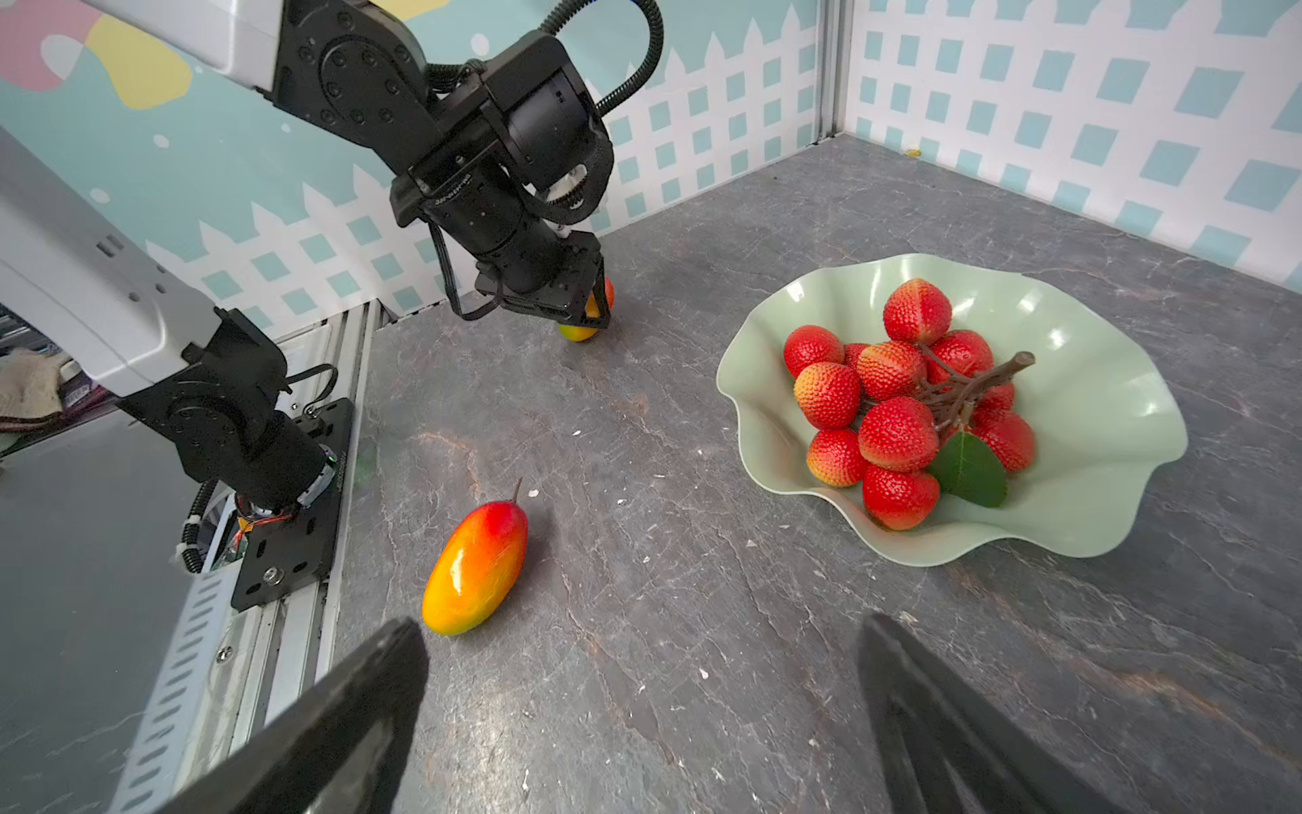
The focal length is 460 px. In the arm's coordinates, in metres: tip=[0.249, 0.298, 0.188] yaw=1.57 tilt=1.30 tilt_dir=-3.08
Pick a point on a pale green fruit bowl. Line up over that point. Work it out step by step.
Pale green fruit bowl: at (1099, 422)
Spot straight below the gripper: (711, 799)
Gap right in the image ≈ 0.230 m
Gap up in the image ≈ 0.131 m
Image right, in the arm's axes = (cos(yaw), sin(yaw)) = (cos(1.57), sin(1.57)) = (0.001, 1.000)
Image up, in the arm's axes = (-sin(yaw), cos(yaw)) = (-1.000, 0.001)
Move = gap right × image right + gap up × image up = 0.230 × (0.001, 1.000) + 0.131 × (-1.000, 0.001) = (-0.131, 0.230) m
Goal = tip + move = (0.249, 0.298) + (-0.131, 0.230) = (0.118, 0.528) m
Length of the move = √((-0.131)² + 0.230²) = 0.265 m
Lined up already (within 0.02 m)? 0.265 ≥ 0.02, so no
